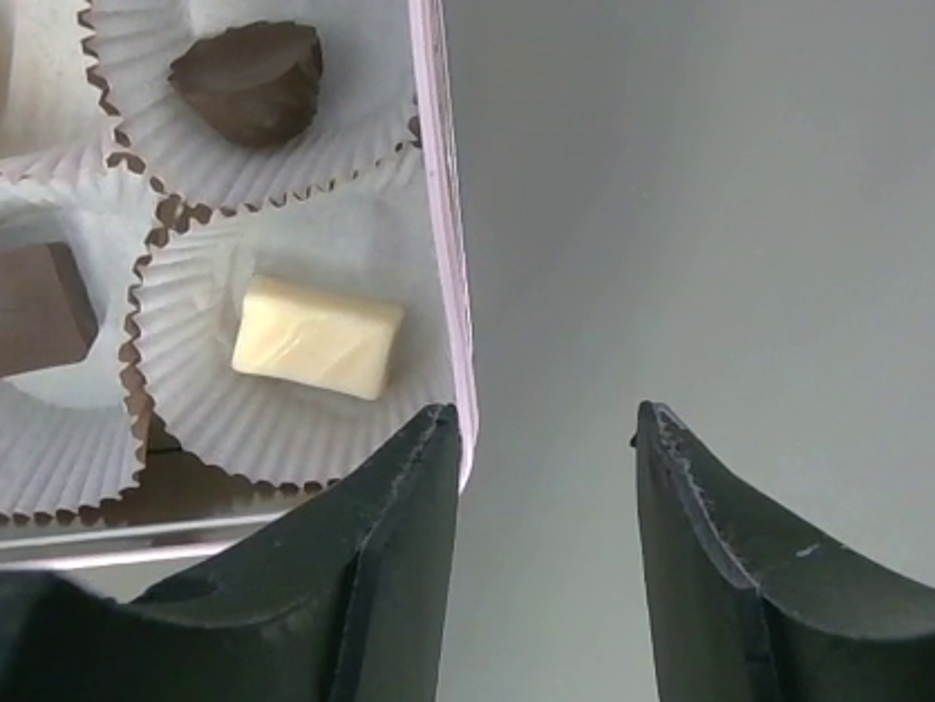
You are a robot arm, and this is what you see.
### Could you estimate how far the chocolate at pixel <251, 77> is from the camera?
I'd say 174 mm.

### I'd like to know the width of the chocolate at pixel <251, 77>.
Roughly 29 mm.

